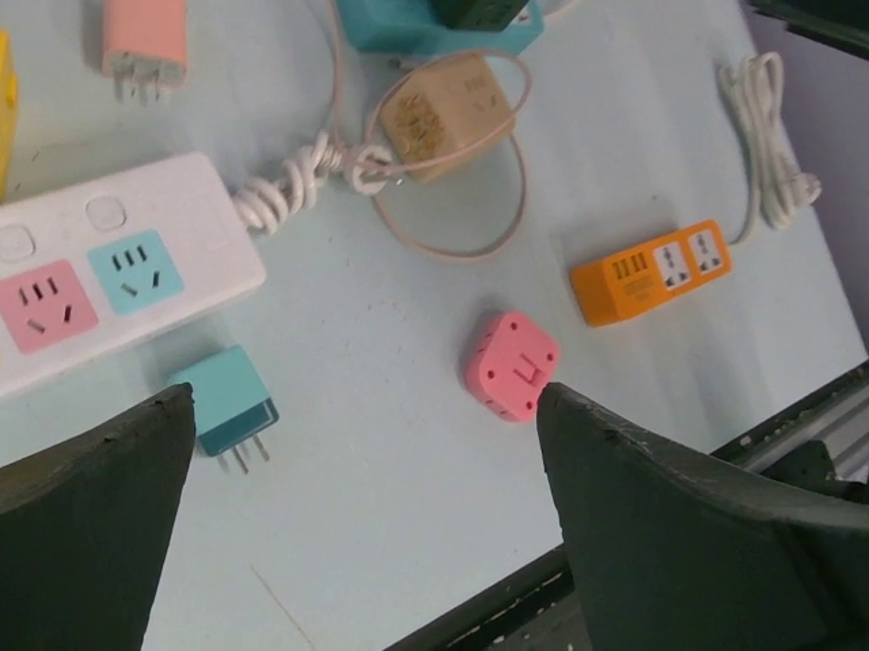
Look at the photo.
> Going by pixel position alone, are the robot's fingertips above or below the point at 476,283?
below
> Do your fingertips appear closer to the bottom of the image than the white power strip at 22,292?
yes
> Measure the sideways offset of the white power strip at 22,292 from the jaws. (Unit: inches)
5.9 in left
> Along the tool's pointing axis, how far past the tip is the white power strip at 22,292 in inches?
3.6 in
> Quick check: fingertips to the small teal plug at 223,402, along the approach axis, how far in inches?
2.9 in
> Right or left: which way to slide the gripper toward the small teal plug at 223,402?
left
